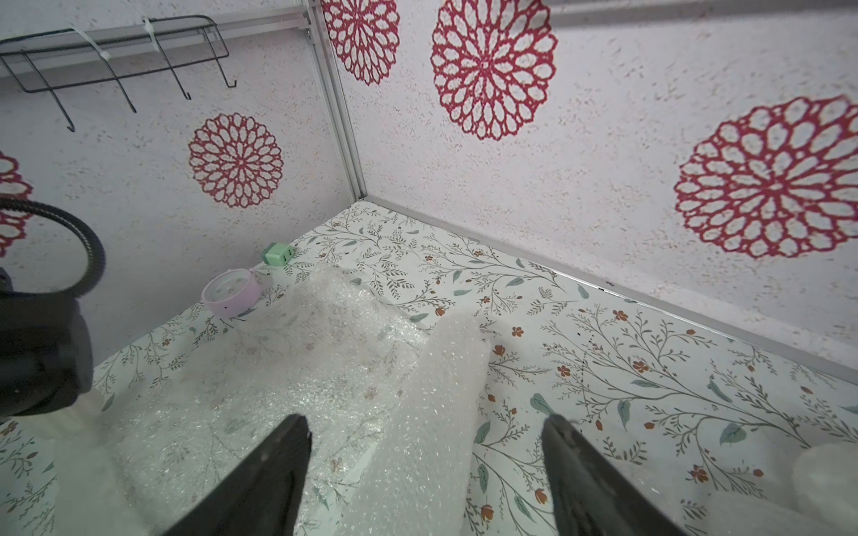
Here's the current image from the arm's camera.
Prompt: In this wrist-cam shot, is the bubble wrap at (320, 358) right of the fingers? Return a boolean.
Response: False

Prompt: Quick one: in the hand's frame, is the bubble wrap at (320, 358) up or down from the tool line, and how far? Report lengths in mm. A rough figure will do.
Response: For the arm to point straight at the bubble wrap at (320, 358), its up/down shift in gripper coordinates is 220 mm down.

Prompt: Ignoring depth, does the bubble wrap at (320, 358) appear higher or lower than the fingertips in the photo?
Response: The bubble wrap at (320, 358) is higher in the photo.

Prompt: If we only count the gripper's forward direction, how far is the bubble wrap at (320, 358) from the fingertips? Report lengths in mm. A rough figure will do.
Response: The bubble wrap at (320, 358) lies ahead of the gripper tips, along the gripper axis, by 266 mm.

